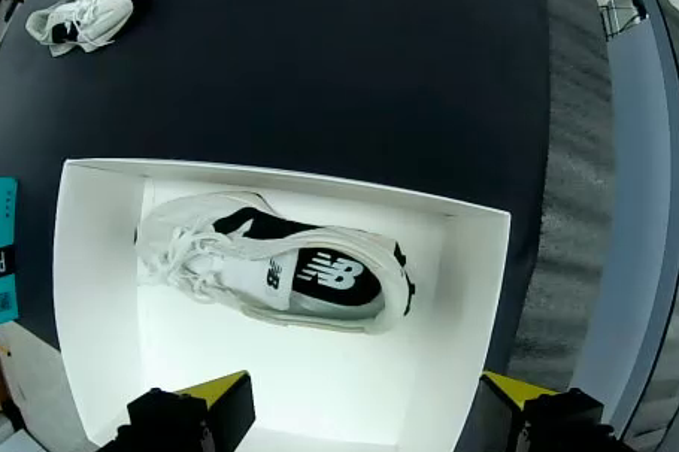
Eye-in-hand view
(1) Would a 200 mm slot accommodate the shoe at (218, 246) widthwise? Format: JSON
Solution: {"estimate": true}
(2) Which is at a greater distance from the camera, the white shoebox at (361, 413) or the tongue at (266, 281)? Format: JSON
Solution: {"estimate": "white shoebox"}
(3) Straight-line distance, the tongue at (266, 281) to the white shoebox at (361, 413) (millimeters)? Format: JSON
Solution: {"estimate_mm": 214}
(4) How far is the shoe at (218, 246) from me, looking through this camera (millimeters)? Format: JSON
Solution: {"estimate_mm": 243}
